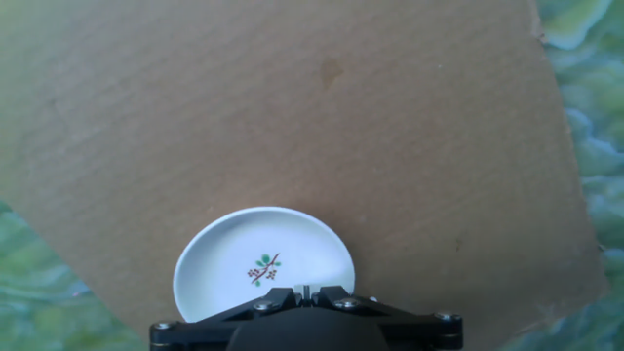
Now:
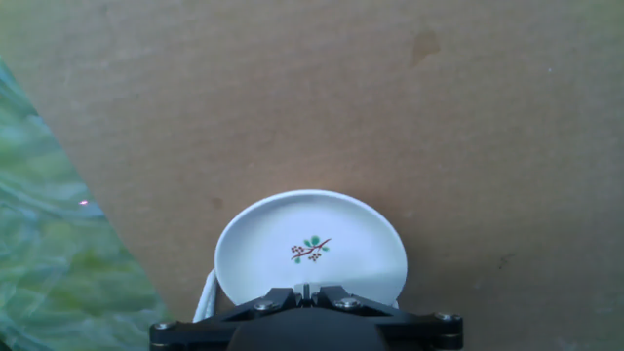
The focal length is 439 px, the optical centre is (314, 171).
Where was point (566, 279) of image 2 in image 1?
[520, 244]
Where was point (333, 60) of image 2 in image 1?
[258, 100]
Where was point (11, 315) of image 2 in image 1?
out of view
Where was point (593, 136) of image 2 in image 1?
[494, 112]
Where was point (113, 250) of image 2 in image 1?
[104, 322]
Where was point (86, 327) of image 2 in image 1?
out of view
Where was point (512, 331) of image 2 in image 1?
[491, 307]
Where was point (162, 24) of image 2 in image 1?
[105, 104]
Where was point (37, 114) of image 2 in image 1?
[11, 210]
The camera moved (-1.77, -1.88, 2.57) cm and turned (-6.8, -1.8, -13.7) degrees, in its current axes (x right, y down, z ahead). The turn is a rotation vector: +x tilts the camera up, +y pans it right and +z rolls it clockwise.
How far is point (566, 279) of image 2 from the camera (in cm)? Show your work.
In image 1: (520, 244)
Lens distortion: small
Corrected for the turn = (520, 244) rotated by (6.8, 1.8, 13.7) degrees = (516, 240)
Disparity in x = 516 − 566 = -50 px
Pixels from centre = 516 − 314 = 202 px
Depth = (focal length × move right − pixels from centre × move ahead) / disparity = (439 × (-1.77) − 202 × 2.57) / (-50) = (-777.03 − 519.14) / (-50) = -1296.17 / (-50) = 25.9 cm
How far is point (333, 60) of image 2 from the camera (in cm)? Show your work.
In image 1: (258, 100)
Lens distortion: small
Corrected for the turn = (258, 100) rotated by (6.8, 1.8, 13.7) degrees = (296, 36)
Disparity in x = 296 − 333 = -37 px
Pixels from centre = 296 − 314 = -18 px
Depth = (focal length × move right − pixels from centre × move ahead) / disparity = (439 × (-1.77) − (-18) × 2.57) / (-37) = (-777.03 − (-46.26)) / (-37) = -730.77 / (-37) = 19.8 cm
